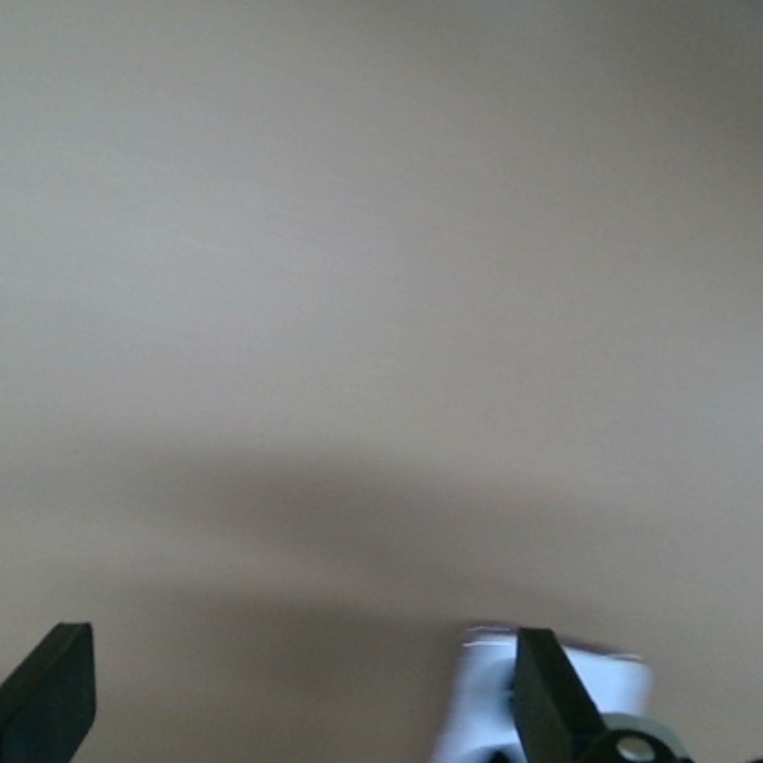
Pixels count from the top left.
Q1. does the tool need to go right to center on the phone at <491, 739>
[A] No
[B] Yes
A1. B

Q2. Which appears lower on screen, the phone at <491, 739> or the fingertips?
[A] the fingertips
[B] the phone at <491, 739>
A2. B

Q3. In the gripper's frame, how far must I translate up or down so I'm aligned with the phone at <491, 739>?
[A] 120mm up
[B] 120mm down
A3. B

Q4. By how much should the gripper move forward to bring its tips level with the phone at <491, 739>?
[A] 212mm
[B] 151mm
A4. B

